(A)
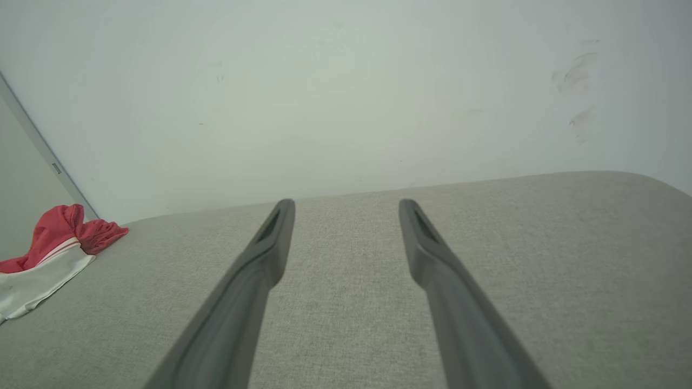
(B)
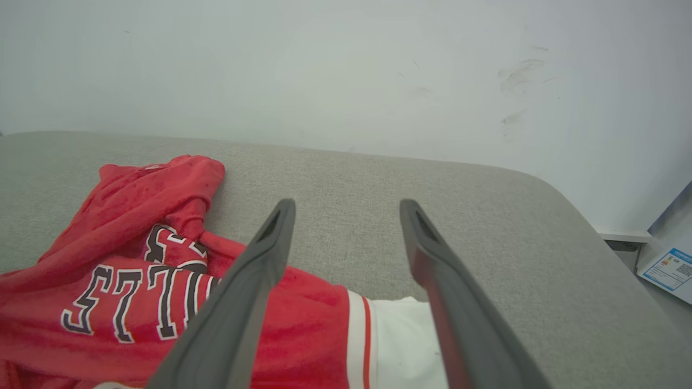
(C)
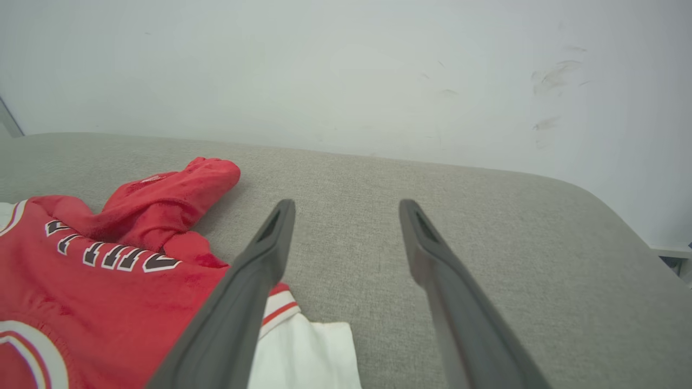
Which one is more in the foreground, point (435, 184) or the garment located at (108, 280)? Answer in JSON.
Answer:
{"answer": "garment located at (108, 280)"}
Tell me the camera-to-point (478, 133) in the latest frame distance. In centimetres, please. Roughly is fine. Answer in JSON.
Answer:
{"answer_cm": 57}
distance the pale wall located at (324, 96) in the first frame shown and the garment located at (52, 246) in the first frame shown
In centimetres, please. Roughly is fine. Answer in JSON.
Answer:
{"answer_cm": 59}
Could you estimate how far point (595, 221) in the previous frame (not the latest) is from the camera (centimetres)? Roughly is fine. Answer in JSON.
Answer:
{"answer_cm": 71}
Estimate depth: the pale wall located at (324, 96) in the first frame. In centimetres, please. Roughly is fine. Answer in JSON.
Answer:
{"answer_cm": 60}
